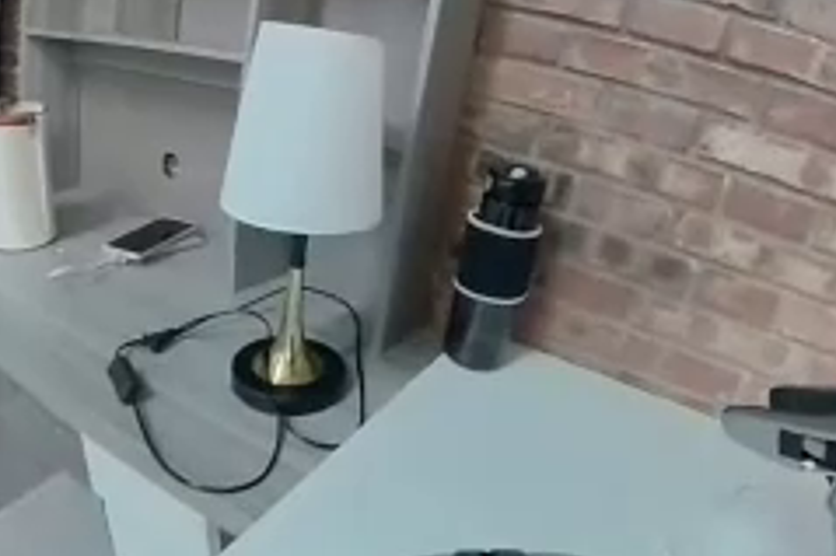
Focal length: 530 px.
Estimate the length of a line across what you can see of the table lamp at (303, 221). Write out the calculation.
True size ≈ 12.5 cm
Edge pixels: (221, 205), (358, 233)
Size in pixels = √((358 − 221)² + (233 − 205)²) = 140 px
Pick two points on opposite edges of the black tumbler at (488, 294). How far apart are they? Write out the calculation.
True size ≈ 25.7 cm
Edge pixels: (470, 368), (521, 165)
Size in pixels = √((521 − 470)² + (368 − 165)²) = 209 px
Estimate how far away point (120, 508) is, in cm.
52.3
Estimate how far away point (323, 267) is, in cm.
80.4
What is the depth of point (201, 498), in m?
0.412
